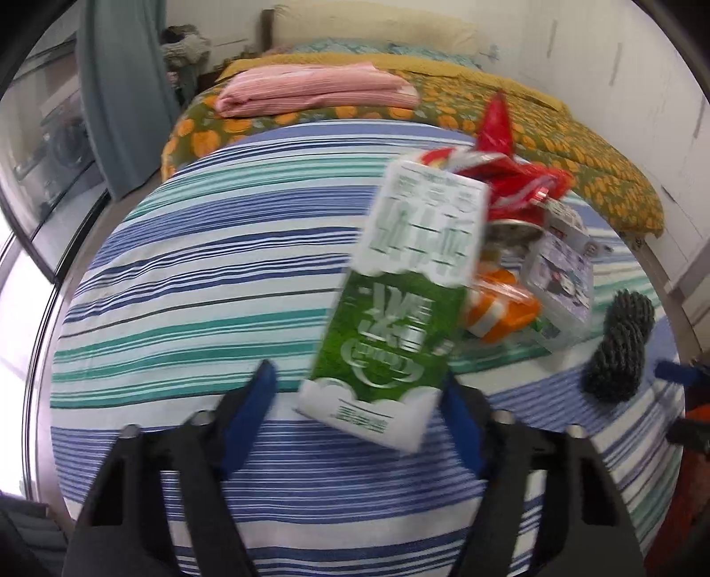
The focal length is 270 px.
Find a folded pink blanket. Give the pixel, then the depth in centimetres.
(319, 89), 34.7 centimetres

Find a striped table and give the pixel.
(199, 266)

